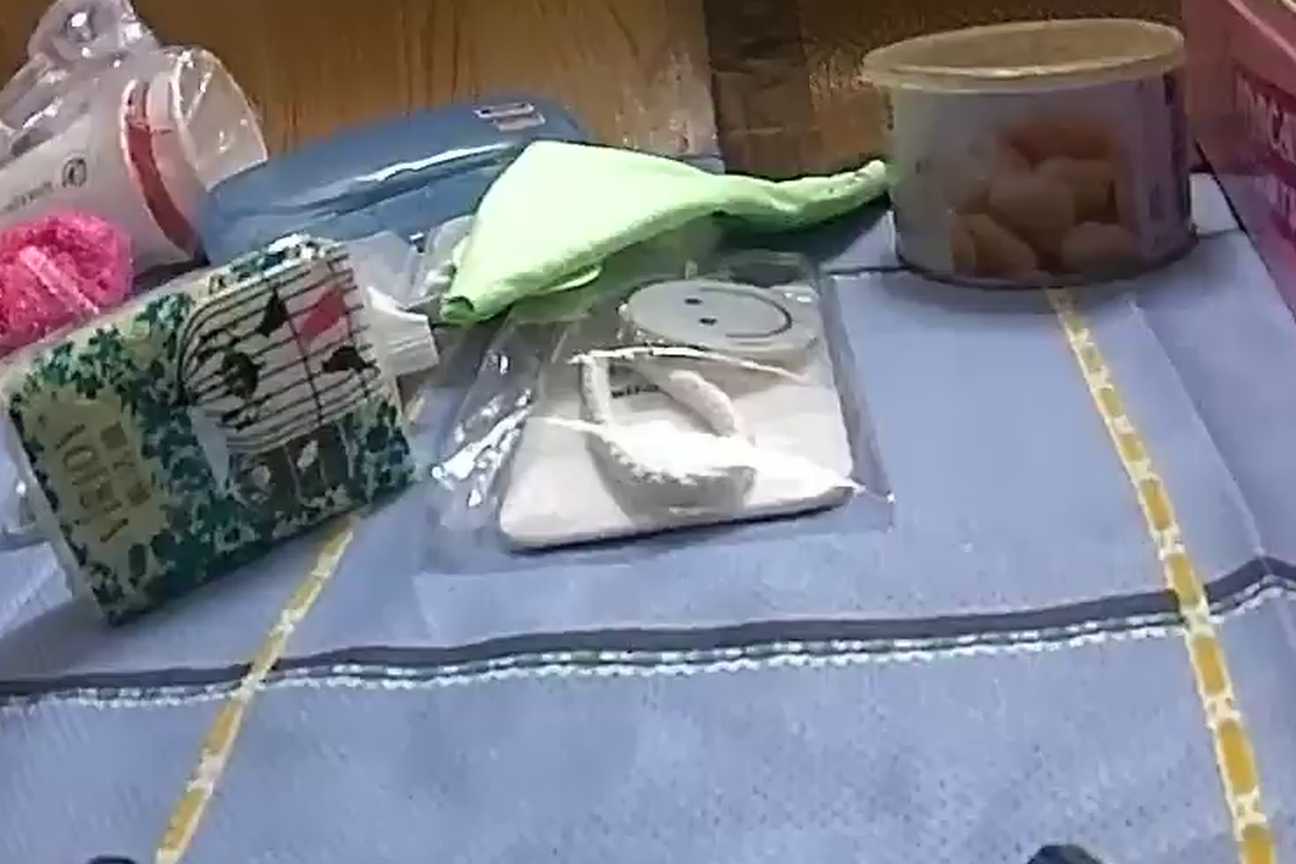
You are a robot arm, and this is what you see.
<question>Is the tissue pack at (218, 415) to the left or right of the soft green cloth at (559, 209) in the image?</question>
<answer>left</answer>
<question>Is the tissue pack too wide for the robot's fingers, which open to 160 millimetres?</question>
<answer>no</answer>
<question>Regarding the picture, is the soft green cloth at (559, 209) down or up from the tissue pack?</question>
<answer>up</answer>
